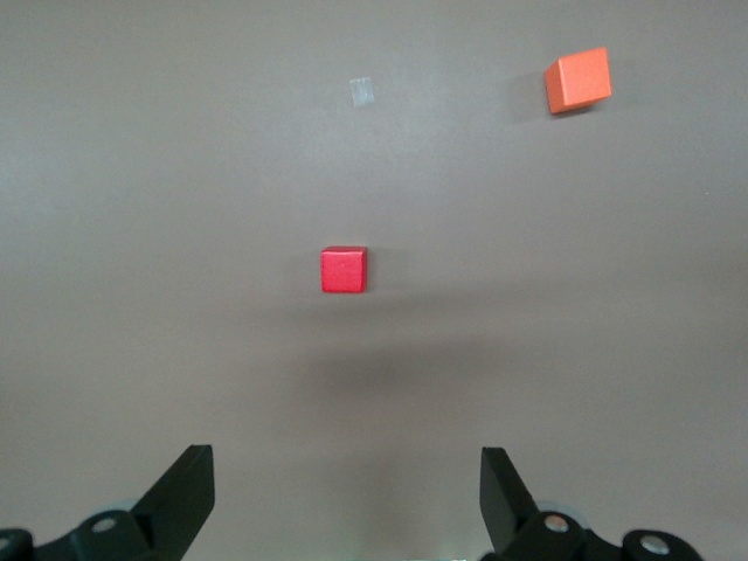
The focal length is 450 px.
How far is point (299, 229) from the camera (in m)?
0.56
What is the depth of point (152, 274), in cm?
58.4
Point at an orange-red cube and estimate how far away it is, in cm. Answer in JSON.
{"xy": [577, 81], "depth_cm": 47.1}
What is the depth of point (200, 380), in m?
0.61
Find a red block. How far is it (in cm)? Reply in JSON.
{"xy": [344, 269], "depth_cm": 52.0}
